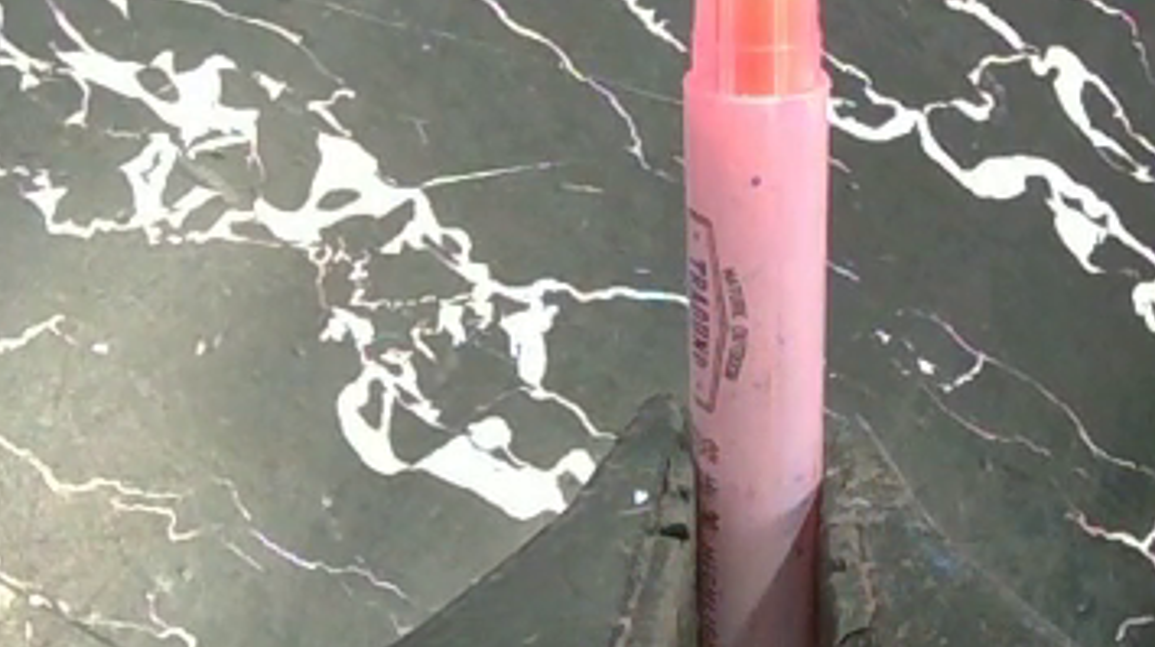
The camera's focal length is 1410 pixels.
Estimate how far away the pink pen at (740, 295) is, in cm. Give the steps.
Actual span ~ 1.1 cm
Opposite edges: (688, 295), (828, 295)
Span in the image = 828 - 688 = 140 px
Depth = focal length * actual span / span in the image = 1410 * 1.1 / 140 = 11.1 cm
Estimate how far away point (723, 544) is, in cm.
11.5
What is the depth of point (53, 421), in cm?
25.8
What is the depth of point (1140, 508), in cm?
36.4
